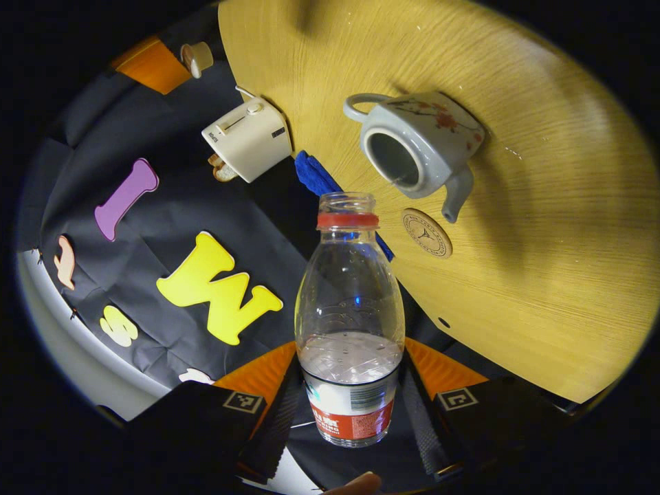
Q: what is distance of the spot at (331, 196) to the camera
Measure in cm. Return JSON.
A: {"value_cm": 10}
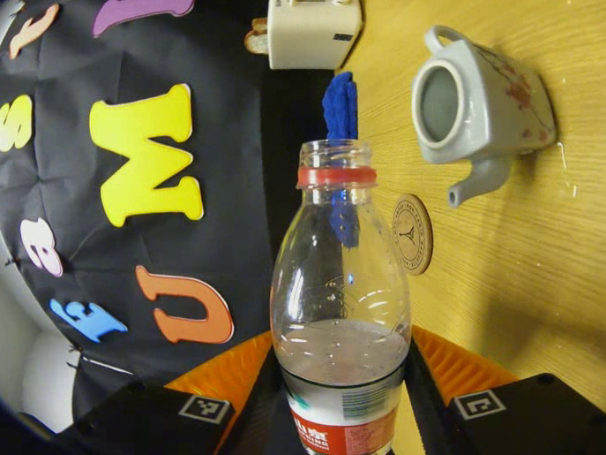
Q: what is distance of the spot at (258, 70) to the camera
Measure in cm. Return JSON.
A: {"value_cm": 52}
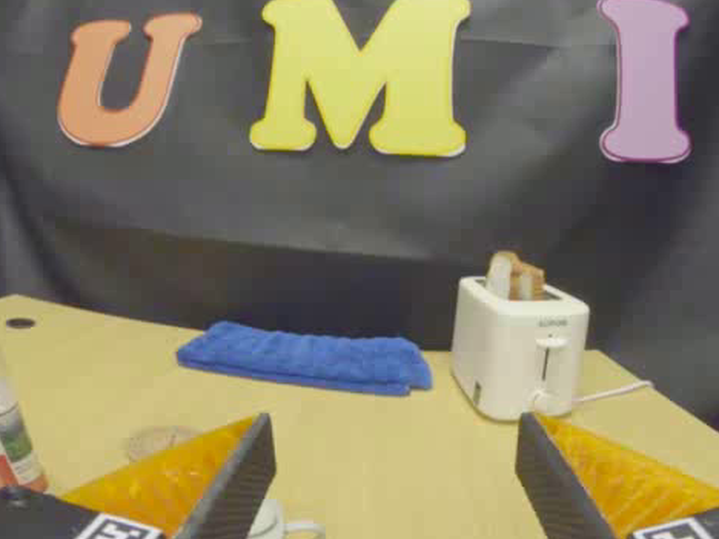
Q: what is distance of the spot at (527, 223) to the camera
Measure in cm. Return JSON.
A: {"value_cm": 75}
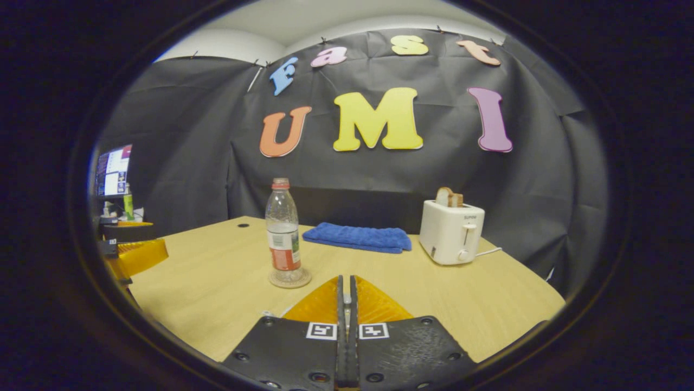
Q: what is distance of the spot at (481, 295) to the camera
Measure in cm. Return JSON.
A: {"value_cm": 24}
